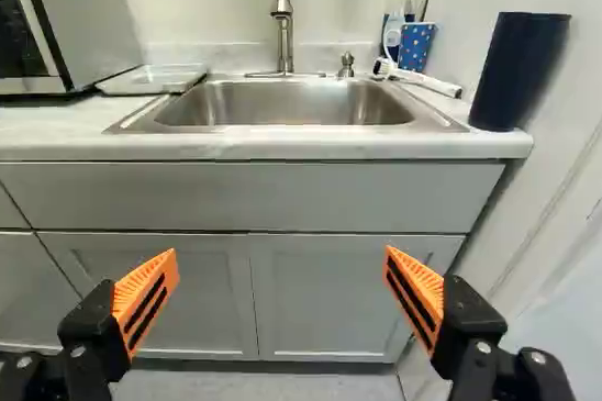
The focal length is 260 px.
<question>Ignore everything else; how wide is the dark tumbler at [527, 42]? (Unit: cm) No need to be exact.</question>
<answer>9 centimetres</answer>
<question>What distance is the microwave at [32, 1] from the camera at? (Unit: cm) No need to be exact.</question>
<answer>48 centimetres</answer>
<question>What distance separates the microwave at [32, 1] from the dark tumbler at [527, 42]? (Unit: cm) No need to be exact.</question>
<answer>84 centimetres</answer>
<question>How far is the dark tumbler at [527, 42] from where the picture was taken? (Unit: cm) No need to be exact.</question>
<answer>35 centimetres</answer>
